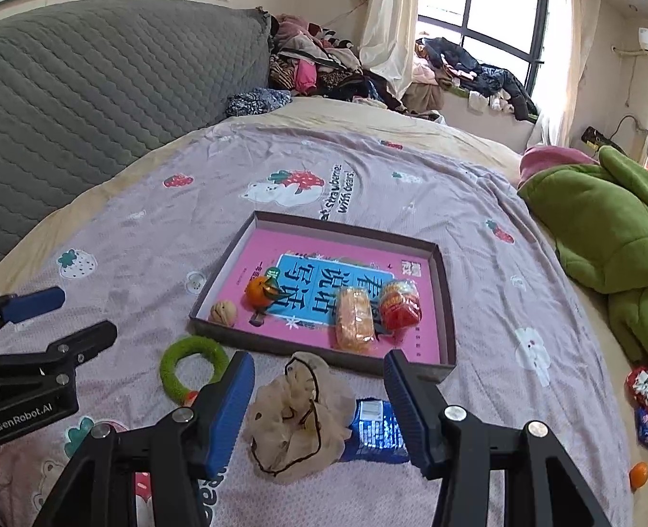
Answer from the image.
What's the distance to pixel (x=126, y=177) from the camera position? 597 mm.
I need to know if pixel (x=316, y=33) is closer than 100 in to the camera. Yes.
